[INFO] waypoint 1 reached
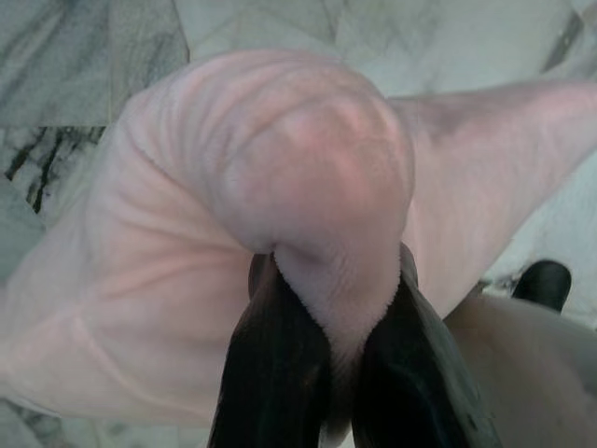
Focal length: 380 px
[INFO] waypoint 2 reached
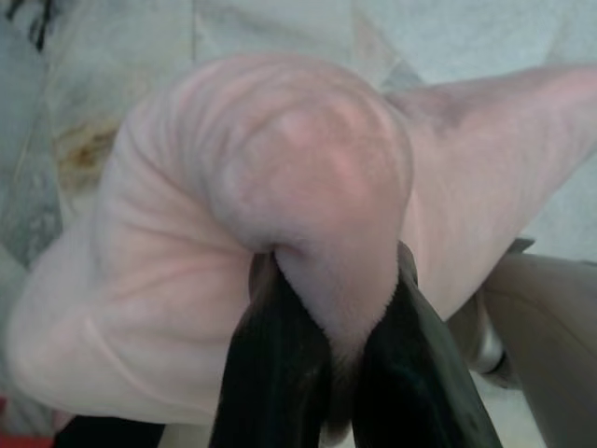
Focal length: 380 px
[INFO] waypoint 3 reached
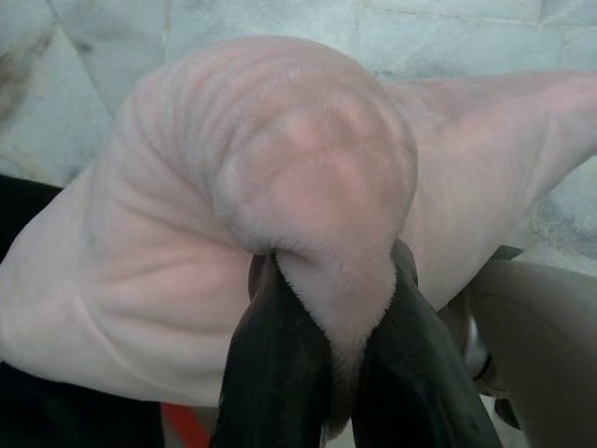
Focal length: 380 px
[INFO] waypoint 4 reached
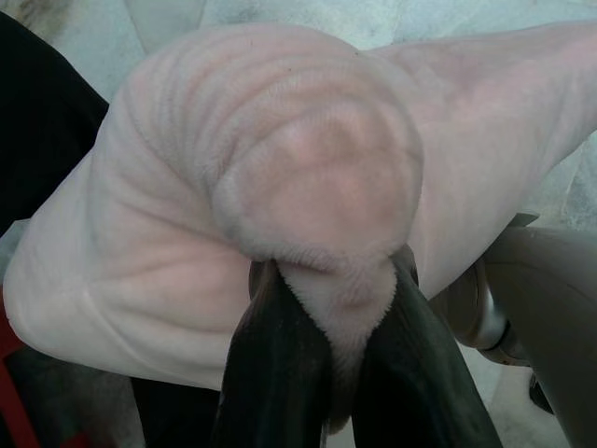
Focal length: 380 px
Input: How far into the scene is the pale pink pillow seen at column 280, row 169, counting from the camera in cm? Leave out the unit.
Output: 6.1
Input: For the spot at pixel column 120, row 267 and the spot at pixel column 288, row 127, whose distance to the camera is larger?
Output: spot at pixel column 120, row 267
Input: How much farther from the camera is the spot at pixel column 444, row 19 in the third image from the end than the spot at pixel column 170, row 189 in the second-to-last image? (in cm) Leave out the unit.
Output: 54.8
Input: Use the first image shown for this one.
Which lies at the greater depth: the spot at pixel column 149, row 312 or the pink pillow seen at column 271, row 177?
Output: spot at pixel column 149, row 312
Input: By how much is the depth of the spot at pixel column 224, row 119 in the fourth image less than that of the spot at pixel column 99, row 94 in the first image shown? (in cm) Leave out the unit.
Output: 63.0
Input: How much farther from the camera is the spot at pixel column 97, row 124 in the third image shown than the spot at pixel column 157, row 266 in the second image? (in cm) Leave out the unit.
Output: 64.0
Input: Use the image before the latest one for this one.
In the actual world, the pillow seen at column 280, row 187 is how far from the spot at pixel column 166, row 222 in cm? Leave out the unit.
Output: 7.2
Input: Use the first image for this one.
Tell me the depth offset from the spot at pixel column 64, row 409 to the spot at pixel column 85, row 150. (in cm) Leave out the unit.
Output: 55.0
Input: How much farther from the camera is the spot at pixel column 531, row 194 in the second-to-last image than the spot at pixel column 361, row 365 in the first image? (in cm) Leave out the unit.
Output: 14.5
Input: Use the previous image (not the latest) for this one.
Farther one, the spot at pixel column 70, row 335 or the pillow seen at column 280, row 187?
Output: spot at pixel column 70, row 335
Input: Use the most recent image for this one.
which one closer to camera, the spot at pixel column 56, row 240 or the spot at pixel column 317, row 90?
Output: spot at pixel column 317, row 90
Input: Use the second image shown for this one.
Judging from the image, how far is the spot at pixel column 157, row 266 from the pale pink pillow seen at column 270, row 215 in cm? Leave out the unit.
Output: 7.3
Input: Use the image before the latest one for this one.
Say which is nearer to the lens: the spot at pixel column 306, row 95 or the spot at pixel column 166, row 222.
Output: spot at pixel column 306, row 95
